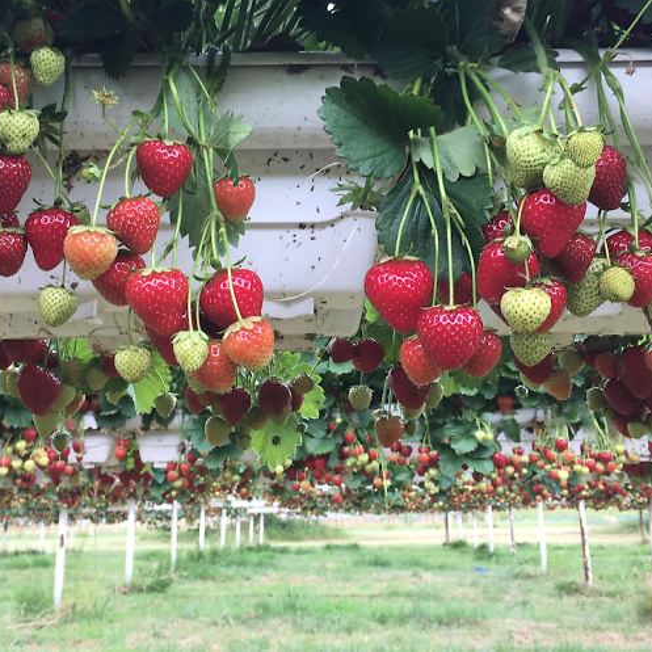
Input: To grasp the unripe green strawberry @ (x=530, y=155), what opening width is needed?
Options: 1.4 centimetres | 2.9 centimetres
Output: 2.9 centimetres
